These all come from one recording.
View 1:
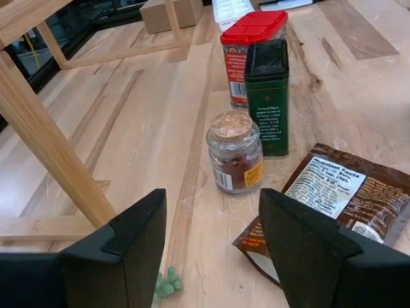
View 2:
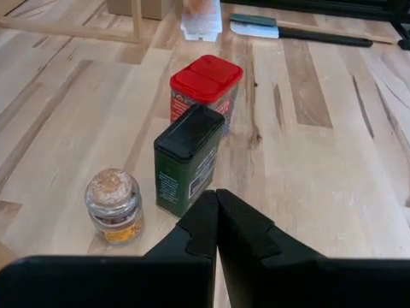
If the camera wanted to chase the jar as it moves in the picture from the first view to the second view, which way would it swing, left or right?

Left.

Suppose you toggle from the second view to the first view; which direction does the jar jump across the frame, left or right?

Right.

